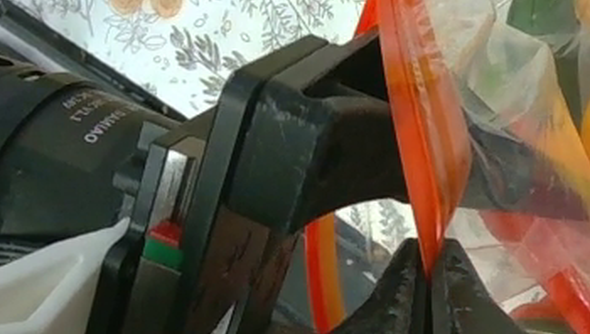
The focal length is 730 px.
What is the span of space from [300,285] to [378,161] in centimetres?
27.2

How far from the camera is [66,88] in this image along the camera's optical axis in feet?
0.585

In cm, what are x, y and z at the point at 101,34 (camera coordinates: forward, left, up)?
(52.6, 12.7, 9.0)

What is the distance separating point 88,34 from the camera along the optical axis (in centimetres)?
53.4

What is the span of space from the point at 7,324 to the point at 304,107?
0.055 metres

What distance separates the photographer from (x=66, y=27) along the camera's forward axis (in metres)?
0.551

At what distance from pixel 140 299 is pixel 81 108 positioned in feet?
0.194

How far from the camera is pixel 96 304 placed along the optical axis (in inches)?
5.21

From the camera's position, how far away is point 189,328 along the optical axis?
0.446ft

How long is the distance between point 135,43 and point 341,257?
8.35 inches

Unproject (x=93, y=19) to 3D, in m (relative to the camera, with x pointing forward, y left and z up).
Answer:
(0.533, 0.134, 0.101)

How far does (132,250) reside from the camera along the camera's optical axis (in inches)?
5.23

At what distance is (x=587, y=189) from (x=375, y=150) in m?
0.088

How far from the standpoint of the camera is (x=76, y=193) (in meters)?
0.162

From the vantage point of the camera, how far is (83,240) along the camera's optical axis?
0.133 meters

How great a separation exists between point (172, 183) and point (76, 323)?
0.027 m

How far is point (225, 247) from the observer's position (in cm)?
13.7

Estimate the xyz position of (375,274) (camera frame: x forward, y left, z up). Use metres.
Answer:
(0.381, -0.043, -0.056)
